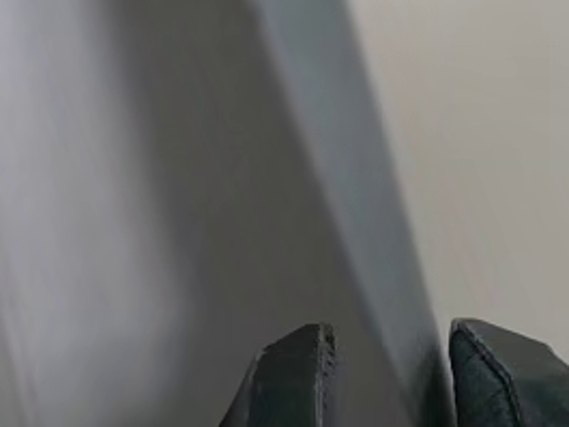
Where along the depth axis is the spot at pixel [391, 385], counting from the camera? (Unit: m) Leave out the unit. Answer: 0.114
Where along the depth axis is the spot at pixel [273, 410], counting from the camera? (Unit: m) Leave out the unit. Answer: 0.076
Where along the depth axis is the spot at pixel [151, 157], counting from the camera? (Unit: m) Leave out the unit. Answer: 0.124
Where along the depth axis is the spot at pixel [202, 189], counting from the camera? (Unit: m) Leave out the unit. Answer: 0.121
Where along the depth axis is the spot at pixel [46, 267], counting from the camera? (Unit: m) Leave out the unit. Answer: 0.129
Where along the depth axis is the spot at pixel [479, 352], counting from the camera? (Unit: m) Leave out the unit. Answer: 0.083
